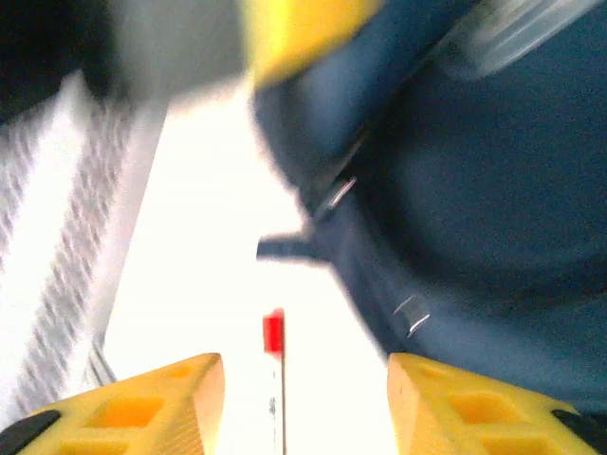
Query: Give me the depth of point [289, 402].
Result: about 30.1 centimetres
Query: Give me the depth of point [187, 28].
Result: about 8.6 centimetres
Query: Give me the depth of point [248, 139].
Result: about 43.6 centimetres
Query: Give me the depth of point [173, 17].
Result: about 8.5 centimetres
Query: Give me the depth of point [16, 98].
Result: about 9.2 centimetres
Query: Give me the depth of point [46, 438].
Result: about 5.6 centimetres
